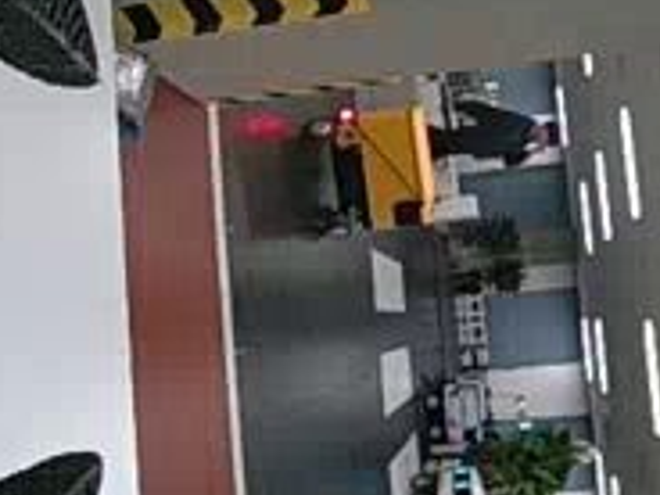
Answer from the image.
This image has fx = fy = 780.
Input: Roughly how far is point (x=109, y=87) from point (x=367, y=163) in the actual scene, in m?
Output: 4.19
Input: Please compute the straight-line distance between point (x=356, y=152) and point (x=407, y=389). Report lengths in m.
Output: 3.84
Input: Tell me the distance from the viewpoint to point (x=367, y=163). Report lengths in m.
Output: 4.81
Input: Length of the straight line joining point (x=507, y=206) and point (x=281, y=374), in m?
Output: 7.41
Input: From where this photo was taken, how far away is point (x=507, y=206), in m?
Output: 10.76
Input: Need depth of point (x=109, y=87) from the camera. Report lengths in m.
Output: 0.66
